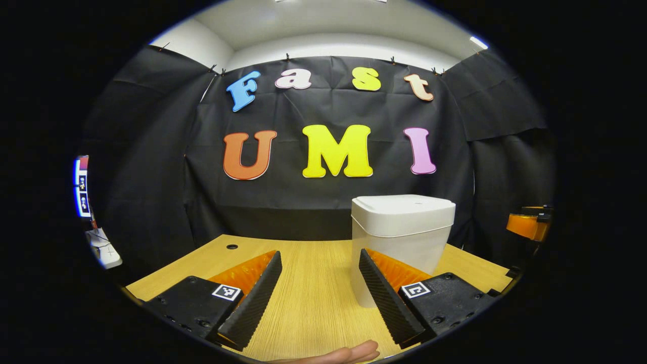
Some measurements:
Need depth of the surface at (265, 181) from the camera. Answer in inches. Its depth is about 27.2 in.
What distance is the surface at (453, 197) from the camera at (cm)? Estimated at 66.7 cm.
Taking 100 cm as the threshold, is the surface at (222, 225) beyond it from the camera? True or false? False
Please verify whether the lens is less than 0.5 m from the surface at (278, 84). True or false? False
